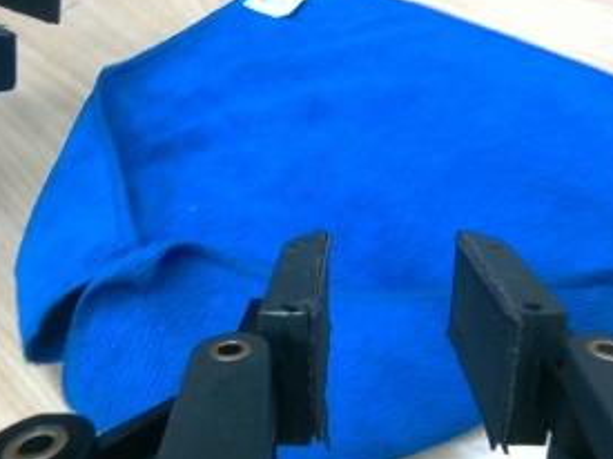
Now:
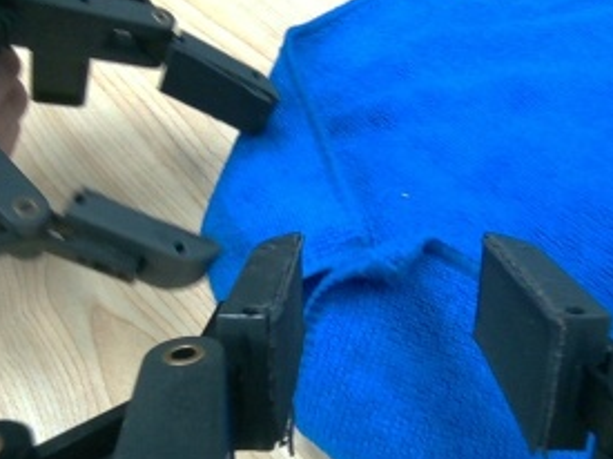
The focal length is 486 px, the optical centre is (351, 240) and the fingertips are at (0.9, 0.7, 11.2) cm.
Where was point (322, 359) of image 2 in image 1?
[92, 357]
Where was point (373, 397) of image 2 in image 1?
[136, 383]
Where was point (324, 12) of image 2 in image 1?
[146, 49]
